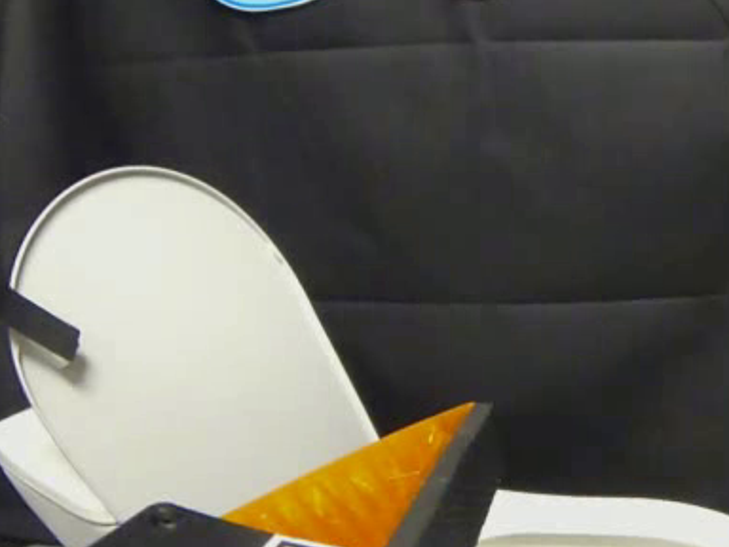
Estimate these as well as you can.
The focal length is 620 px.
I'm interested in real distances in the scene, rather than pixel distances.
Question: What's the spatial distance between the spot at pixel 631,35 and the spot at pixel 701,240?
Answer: Approximately 308 millimeters

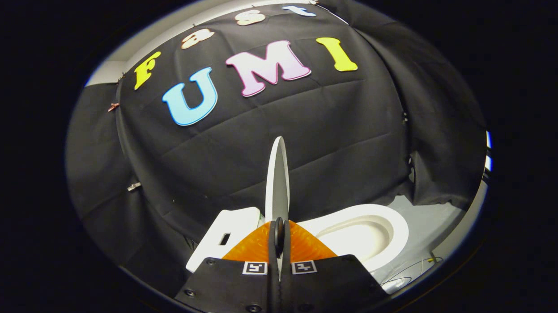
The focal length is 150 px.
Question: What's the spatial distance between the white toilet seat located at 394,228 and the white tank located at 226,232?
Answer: Approximately 561 millimeters

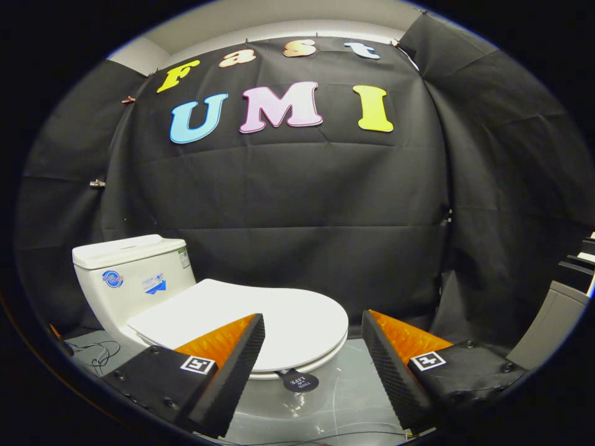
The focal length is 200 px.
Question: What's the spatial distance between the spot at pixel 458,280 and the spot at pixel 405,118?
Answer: Approximately 883 millimeters

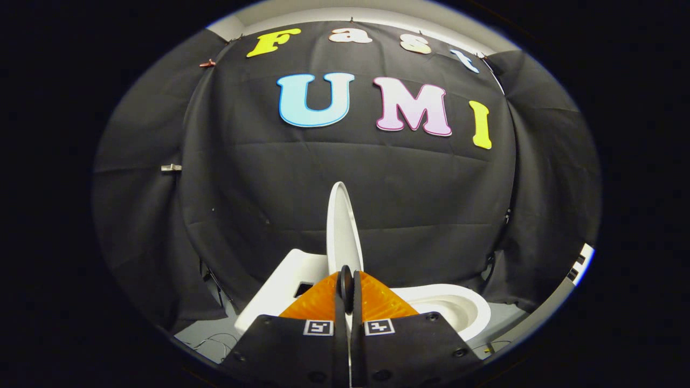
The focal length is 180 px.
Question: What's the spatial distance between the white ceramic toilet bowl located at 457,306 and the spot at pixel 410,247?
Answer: Approximately 386 millimeters

